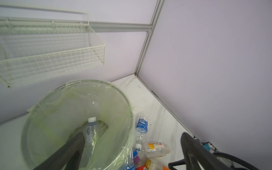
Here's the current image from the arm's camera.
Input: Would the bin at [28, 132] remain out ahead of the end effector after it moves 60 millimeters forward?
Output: yep
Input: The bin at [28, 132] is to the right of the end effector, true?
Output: nope
